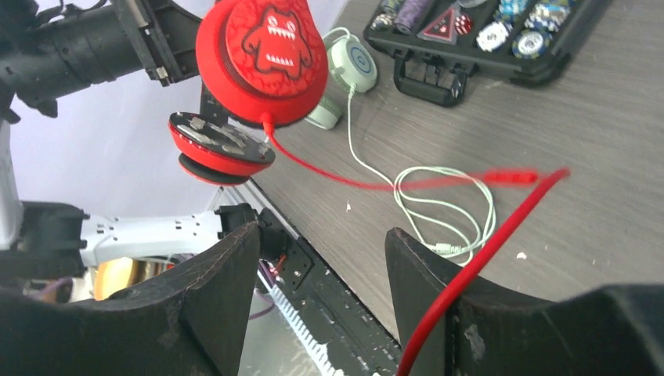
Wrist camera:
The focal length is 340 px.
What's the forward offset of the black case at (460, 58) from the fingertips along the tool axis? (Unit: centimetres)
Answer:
Estimated 35.9 centimetres.
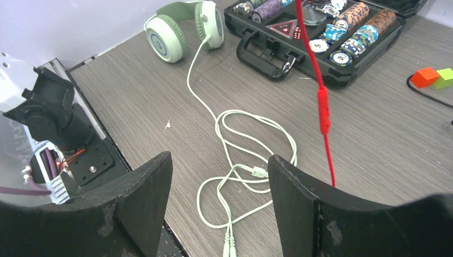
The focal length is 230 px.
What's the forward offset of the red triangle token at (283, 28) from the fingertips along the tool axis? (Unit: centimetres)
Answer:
Estimated 40.2 centimetres.
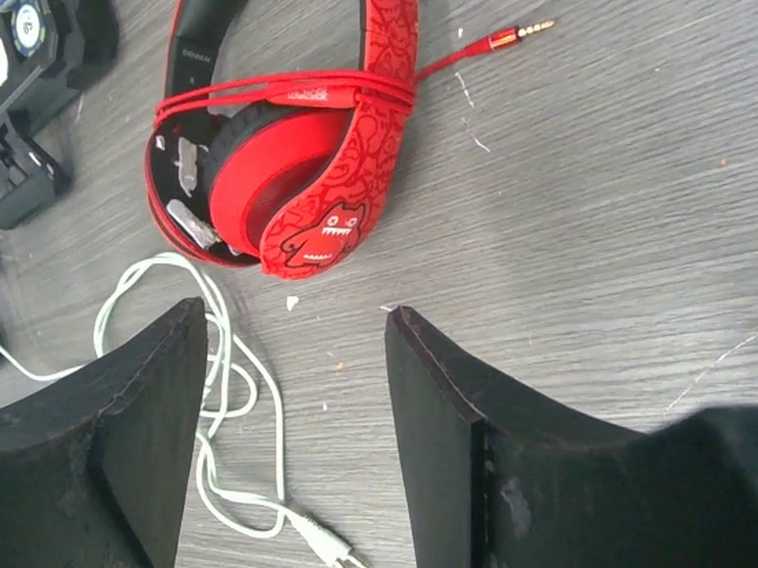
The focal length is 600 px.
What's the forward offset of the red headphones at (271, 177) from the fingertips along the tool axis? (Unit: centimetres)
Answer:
Estimated 9.4 centimetres.
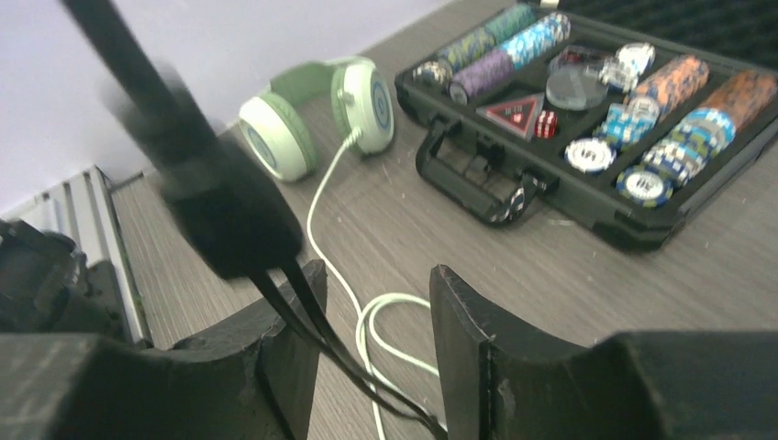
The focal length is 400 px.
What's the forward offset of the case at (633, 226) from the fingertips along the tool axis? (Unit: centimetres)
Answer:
Estimated 11.2 centimetres.
